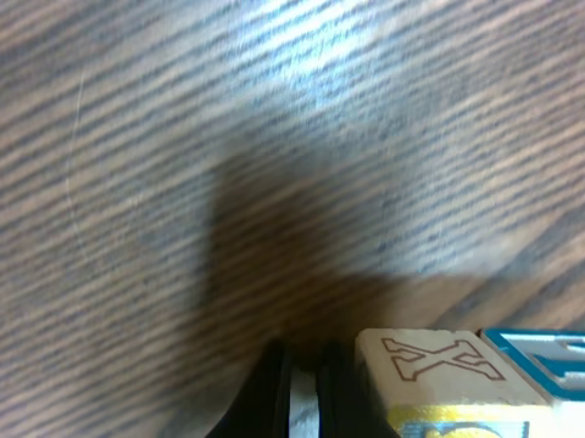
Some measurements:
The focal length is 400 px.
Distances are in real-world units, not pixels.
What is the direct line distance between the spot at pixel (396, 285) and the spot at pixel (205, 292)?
Around 1.8 in.
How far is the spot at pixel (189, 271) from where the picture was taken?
Around 3.6 in.
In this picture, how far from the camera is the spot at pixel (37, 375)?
Around 3.8 in.
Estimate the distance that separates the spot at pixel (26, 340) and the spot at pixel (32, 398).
Around 0.6 in.
